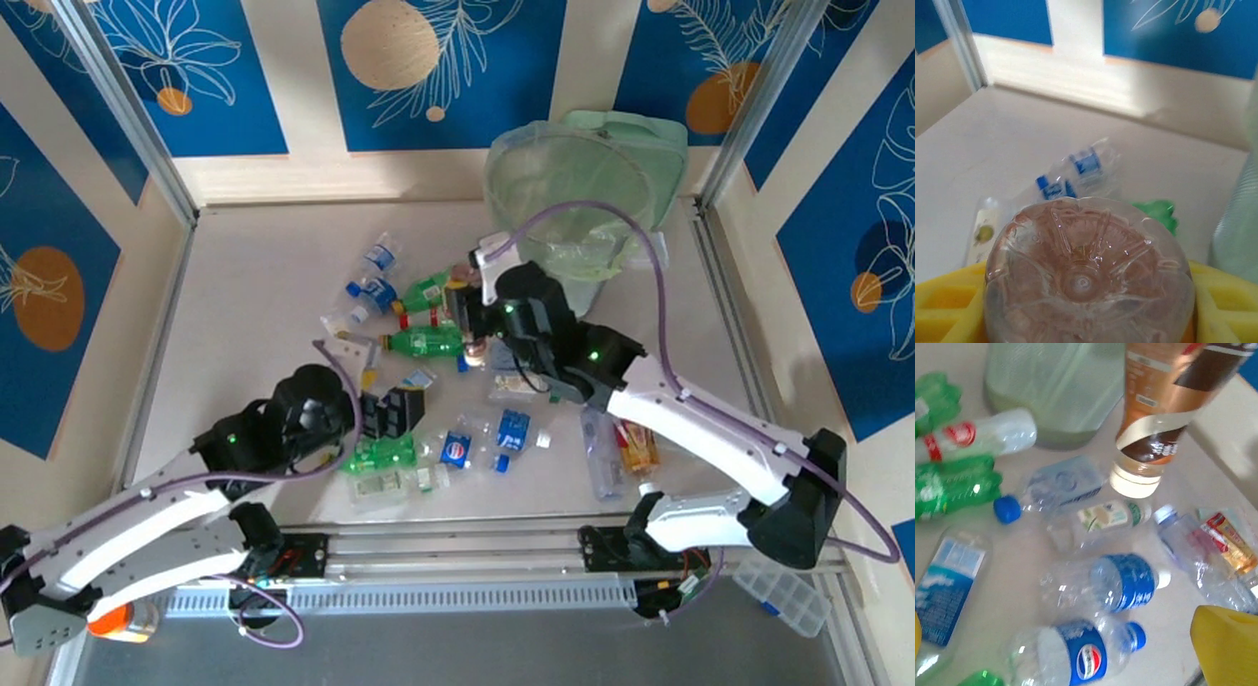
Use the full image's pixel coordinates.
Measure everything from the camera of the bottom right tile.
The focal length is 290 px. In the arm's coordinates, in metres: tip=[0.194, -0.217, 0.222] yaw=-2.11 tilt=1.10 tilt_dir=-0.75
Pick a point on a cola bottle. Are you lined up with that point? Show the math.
Cola bottle: at (1071, 657)
Spot straight below the gripper: (973, 675)
Gap right in the image ≈ 0.075 m
Gap up in the image ≈ 0.013 m
Image right, in the arm's axes = (cos(yaw), sin(yaw)) = (cos(-2.11), sin(-2.11)) = (-0.513, -0.858)
Image up, in the arm's axes = (-sin(yaw), cos(yaw)) = (0.858, -0.513)
Move = gap right × image right + gap up × image up = 0.075 × (-0.513, -0.858) + 0.013 × (0.858, -0.513) = (-0.027, -0.071) m
Target = tip + move = (0.194, -0.217) + (-0.027, -0.071) = (0.167, -0.288) m
Distance to move = √((-0.027)² + (-0.071)²) = 0.076 m
Lined up (within 0.02 m)? 0.076 ≥ 0.02, so no
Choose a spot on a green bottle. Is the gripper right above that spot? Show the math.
Green bottle: at (919, 494)
Spot straight below the gripper: (973, 675)
Gap right in the image ≈ -0.077 m
Gap up in the image ≈ 0.148 m
Image right, in the arm's axes = (cos(yaw), sin(yaw)) = (cos(-2.11), sin(-2.11)) = (-0.513, -0.858)
Image up, in the arm's axes = (-sin(yaw), cos(yaw)) = (0.858, -0.513)
Move = gap right × image right + gap up × image up = -0.077 × (-0.513, -0.858) + 0.148 × (0.858, -0.513) = (0.166, -0.010) m
Target = tip + move = (0.194, -0.217) + (0.166, -0.010) = (0.360, -0.227) m
Distance to move = √(0.166² + (-0.010)²) = 0.166 m
Lined up (within 0.02 m)? 0.166 ≥ 0.02, so no
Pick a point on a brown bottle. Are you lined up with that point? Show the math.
Brown bottle: at (1165, 401)
Spot straight below the gripper: (973, 675)
Gap right in the image ≈ 0.046 m
Gap up in the image ≈ 0.101 m
Image right, in the arm's axes = (cos(yaw), sin(yaw)) = (cos(-2.11), sin(-2.11)) = (-0.513, -0.858)
Image up, in the arm's axes = (-sin(yaw), cos(yaw)) = (0.858, -0.513)
Move = gap right × image right + gap up × image up = 0.046 × (-0.513, -0.858) + 0.101 × (0.858, -0.513) = (0.063, -0.091) m
Target = tip + move = (0.194, -0.217) + (0.063, -0.091) = (0.257, -0.308) m
Distance to move = √(0.063² + (-0.091)²) = 0.111 m
Lined up (within 0.02 m)? 0.111 ≥ 0.02, so no
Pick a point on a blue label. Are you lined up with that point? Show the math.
Blue label: at (1136, 580)
Spot straight below the gripper: (973, 675)
Gap right in the image ≈ 0.152 m
Gap up in the image ≈ 0.091 m
Image right, in the arm's axes = (cos(yaw), sin(yaw)) = (cos(-2.11), sin(-2.11)) = (-0.513, -0.858)
Image up, in the arm's axes = (-sin(yaw), cos(yaw)) = (0.858, -0.513)
Move = gap right × image right + gap up × image up = 0.152 × (-0.513, -0.858) + 0.091 × (0.858, -0.513) = (0.000, -0.177) m
Target = tip + move = (0.194, -0.217) + (0.000, -0.177) = (0.194, -0.394) m
Distance to move = √(0.000² + (-0.177)²) = 0.177 m
Lined up (within 0.02 m)? 0.177 ≥ 0.02, so no
